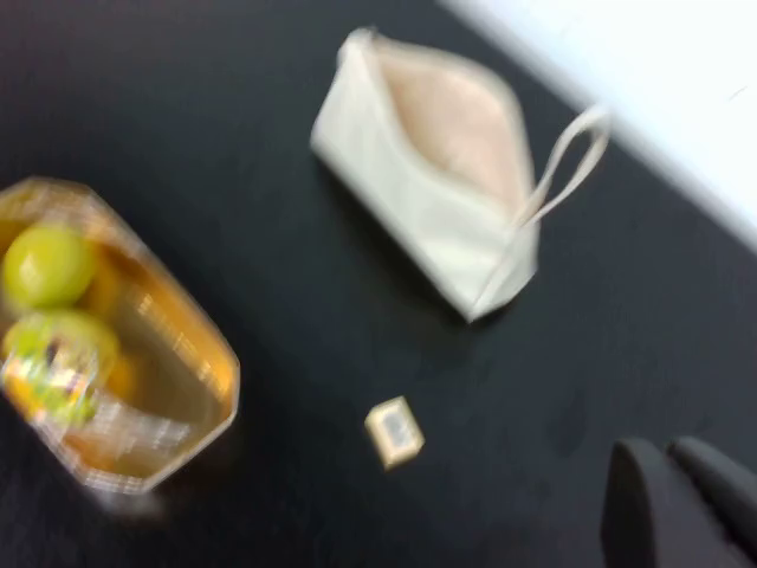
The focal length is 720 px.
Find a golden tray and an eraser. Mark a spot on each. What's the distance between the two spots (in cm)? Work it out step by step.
Golden tray: pixel (179, 391), depth ≈ 43.1 cm
Eraser: pixel (395, 430), depth ≈ 45.5 cm
Gap across the image ≈ 13.3 cm
Depth gap = 45.5 - 43.1 = 2.4 cm
Distance = sqrt(gap across the image^2 + depth gap^2) = sqrt(13.3^2 + 2.4^2) = 13.5 cm
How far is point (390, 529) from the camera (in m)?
0.43
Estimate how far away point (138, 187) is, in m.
0.51
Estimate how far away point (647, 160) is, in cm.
61.3
